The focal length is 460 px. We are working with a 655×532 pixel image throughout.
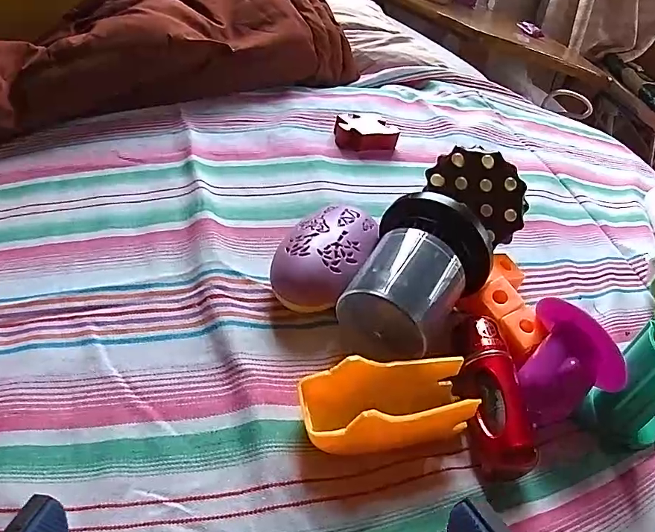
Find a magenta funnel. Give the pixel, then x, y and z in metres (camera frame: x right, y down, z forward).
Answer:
[570,358], at (0.106, 0.034, 0.175)

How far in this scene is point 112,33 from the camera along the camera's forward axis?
29.3cm

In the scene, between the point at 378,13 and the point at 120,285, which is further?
the point at 378,13

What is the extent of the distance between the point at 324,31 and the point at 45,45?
0.28 metres

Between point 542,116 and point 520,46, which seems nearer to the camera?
point 542,116

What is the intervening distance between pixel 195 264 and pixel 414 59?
43.2cm

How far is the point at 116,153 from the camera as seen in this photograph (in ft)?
0.92

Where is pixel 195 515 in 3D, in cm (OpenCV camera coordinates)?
(-4.2, 8.1, 12.9)

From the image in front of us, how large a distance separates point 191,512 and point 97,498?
1.30 inches

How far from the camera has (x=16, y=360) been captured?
0.504ft

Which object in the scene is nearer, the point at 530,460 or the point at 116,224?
the point at 530,460

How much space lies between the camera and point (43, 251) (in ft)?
0.67

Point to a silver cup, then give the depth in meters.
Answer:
(410,291), 0.177 meters

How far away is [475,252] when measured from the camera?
0.20 metres

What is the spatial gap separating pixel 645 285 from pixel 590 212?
0.280 ft

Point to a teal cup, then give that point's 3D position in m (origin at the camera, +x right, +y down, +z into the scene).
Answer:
(633, 392), at (0.147, 0.048, 0.174)

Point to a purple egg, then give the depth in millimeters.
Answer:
(320,265), 197 millimeters

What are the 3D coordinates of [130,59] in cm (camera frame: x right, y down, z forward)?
(-13.9, -16.4, 29.9)

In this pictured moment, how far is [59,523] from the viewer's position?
0.09 m

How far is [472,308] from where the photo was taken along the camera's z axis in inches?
8.74

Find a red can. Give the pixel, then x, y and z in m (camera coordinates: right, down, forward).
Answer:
[495, 399], at (0.070, 0.050, 0.171)

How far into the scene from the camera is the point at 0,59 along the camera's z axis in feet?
0.87

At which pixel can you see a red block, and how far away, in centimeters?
[365, 131], 32.9 centimeters
